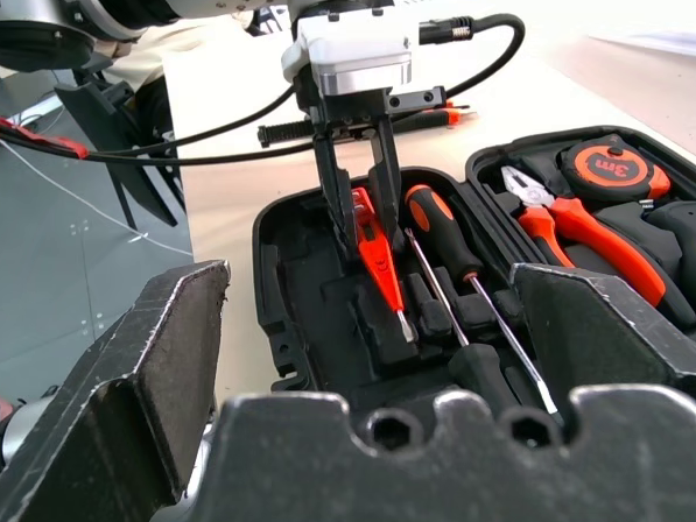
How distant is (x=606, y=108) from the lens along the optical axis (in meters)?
0.41

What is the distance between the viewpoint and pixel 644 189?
0.29 meters

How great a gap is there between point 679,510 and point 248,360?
0.24 meters

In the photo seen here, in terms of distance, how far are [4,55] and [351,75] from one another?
0.780ft

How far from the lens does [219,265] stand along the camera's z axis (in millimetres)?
98

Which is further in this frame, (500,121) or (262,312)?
(500,121)

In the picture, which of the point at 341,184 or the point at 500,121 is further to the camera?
the point at 500,121

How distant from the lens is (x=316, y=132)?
25.6 centimetres

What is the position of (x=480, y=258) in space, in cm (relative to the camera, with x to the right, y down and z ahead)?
(7.8, -0.2, 27.4)

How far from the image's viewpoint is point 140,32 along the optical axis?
30.0cm

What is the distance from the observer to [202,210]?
36.0 centimetres

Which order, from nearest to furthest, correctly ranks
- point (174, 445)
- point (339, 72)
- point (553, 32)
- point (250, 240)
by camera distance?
point (174, 445) → point (339, 72) → point (250, 240) → point (553, 32)

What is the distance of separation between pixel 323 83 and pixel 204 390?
156 millimetres

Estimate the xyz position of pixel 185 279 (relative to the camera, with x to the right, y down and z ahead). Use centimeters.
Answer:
(-2.8, 0.3, 7.9)

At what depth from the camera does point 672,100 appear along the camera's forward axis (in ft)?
1.34

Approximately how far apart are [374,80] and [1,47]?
240 millimetres

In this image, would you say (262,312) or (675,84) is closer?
(262,312)

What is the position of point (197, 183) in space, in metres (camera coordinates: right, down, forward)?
(-0.125, -0.065, 0.384)

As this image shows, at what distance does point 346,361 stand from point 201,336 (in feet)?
0.57

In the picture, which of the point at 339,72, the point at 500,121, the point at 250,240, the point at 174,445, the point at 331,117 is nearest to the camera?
the point at 174,445

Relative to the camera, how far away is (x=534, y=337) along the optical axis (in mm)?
95

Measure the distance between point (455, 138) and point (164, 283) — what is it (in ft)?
1.19

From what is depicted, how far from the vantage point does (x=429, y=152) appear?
1.271 feet
